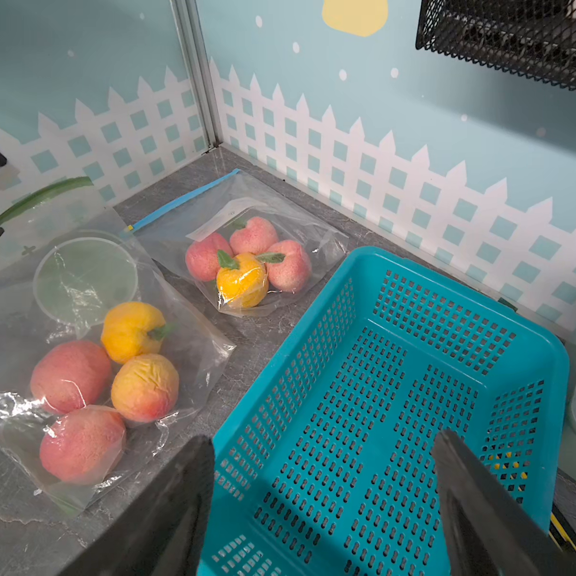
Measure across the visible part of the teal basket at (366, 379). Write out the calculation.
Physical size ≈ 30.1 cm
Opposite edges: (236, 406), (559, 441)
Apparent size = √((559 − 236)² + (441 − 406)²) = 325 px
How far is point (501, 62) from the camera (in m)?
0.24
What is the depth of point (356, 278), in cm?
43.4
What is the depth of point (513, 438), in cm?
34.2
